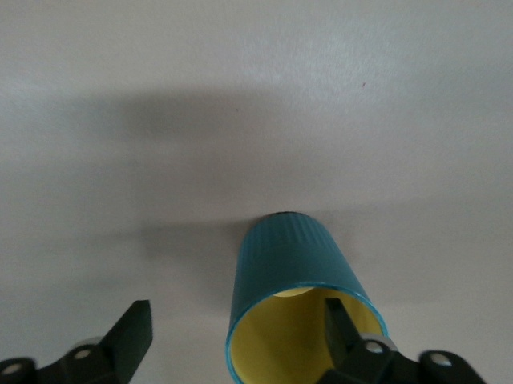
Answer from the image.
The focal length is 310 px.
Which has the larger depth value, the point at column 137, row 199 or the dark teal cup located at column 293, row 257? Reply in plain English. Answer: Out of the point at column 137, row 199 and the dark teal cup located at column 293, row 257, the one further from the camera is the point at column 137, row 199.
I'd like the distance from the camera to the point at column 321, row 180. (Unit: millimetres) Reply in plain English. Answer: The distance from the camera to the point at column 321, row 180 is 219 millimetres.
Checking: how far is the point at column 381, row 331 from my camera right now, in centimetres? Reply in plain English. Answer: From the lens, the point at column 381, row 331 is about 15.1 centimetres away.
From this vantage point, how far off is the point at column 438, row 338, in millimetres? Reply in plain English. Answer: The point at column 438, row 338 is at a depth of 261 millimetres.
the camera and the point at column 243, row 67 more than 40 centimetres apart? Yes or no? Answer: No.
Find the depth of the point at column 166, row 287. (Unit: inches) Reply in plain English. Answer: In camera coordinates, the point at column 166, row 287 has a depth of 9.5 inches.
